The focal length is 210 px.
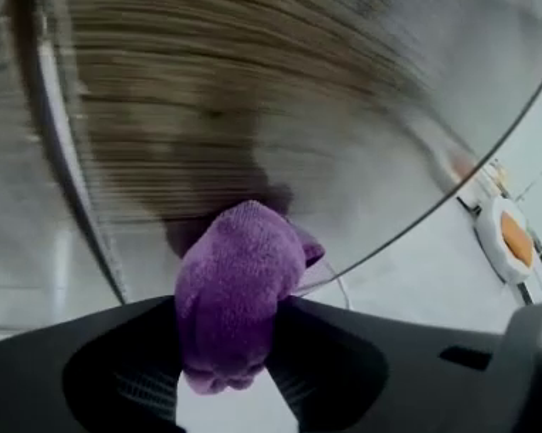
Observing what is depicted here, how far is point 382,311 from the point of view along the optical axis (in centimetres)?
77.0

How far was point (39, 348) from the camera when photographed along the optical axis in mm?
33

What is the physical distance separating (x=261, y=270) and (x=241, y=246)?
0.039ft

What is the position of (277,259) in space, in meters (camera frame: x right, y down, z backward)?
(0.003, 0.017, -0.087)

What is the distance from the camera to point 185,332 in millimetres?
78

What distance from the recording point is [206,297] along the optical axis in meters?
0.078

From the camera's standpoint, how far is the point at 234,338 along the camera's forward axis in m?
0.077

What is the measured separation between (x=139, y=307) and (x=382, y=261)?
3.377 feet

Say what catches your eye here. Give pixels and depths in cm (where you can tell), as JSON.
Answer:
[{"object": "purple cloth", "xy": [237, 287], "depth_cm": 7.9}, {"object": "wooden cabinet door", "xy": [226, 27]}]

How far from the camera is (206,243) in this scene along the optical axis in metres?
0.086

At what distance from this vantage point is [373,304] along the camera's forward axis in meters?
0.771

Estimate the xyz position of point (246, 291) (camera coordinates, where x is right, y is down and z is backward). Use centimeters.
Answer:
(-0.9, 2.8, -7.9)

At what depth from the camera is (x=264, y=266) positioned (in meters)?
0.083

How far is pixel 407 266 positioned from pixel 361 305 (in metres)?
0.442
